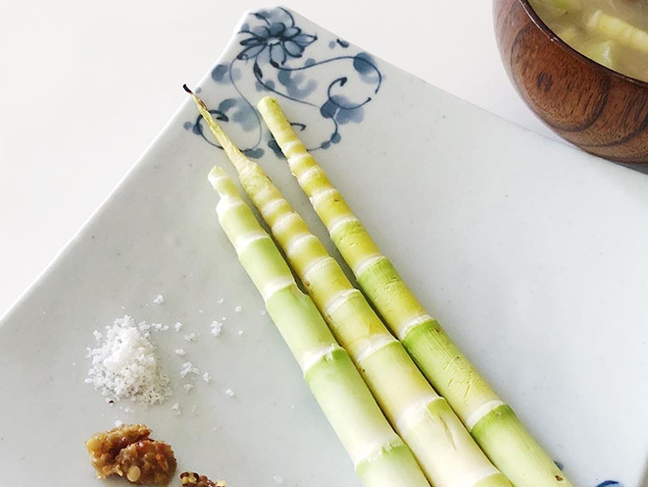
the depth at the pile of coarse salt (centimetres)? 39.2
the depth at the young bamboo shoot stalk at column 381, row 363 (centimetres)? 39.6
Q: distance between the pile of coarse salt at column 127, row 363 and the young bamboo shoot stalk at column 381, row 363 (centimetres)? 7.5
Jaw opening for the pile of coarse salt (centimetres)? 2.7
